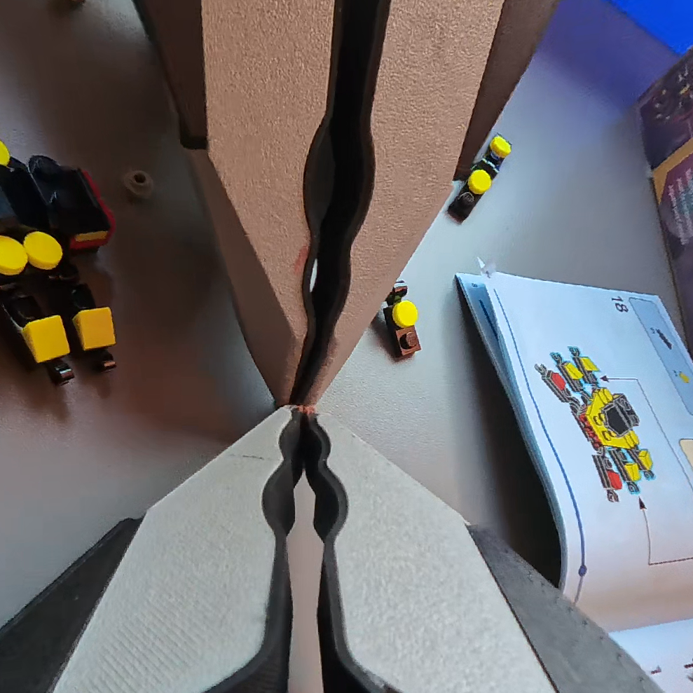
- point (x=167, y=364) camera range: 15.2 cm
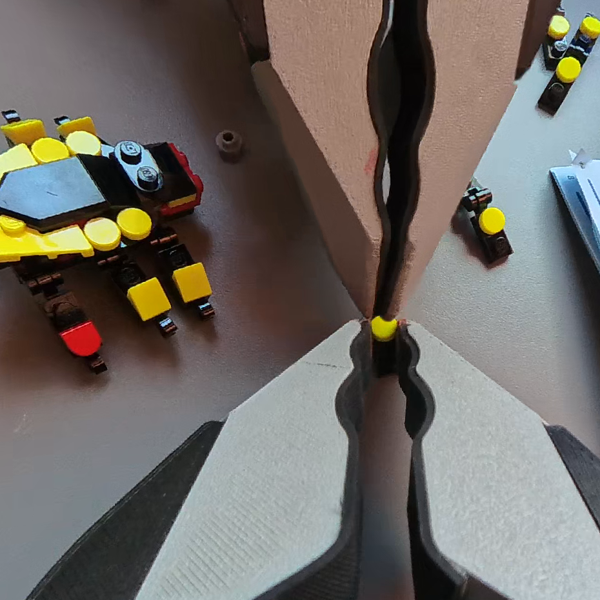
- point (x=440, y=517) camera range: 7.0 cm
